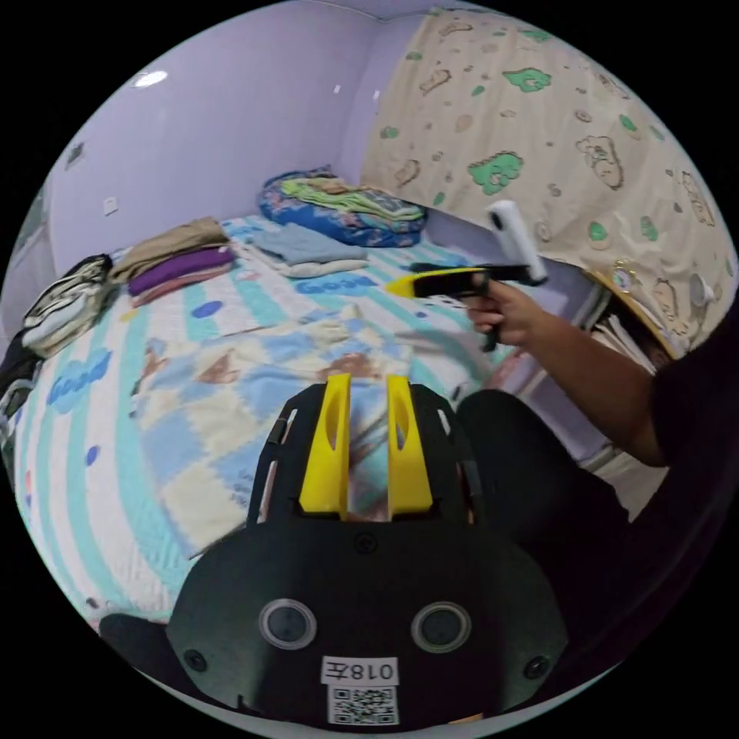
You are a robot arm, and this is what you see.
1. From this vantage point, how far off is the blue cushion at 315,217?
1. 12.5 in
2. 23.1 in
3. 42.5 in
3. 42.5 in
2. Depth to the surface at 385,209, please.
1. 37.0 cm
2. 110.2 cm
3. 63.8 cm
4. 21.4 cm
2. 110.2 cm
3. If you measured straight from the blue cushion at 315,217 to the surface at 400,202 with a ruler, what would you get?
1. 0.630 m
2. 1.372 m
1. 0.630 m
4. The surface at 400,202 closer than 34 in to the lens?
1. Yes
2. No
2. No
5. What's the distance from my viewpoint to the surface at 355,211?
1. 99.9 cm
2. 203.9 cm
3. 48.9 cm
1. 99.9 cm
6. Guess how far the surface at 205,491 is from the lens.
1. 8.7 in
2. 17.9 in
1. 8.7 in
